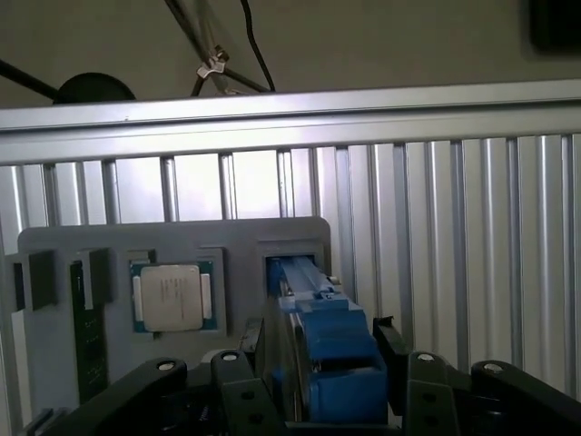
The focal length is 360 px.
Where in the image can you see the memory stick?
column 79, row 331
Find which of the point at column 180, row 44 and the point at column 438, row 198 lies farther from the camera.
The point at column 180, row 44 is deeper.
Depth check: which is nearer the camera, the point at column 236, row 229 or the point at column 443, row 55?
It's the point at column 236, row 229.
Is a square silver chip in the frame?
Yes
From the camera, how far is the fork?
I can't tell, because I don't see any fork.
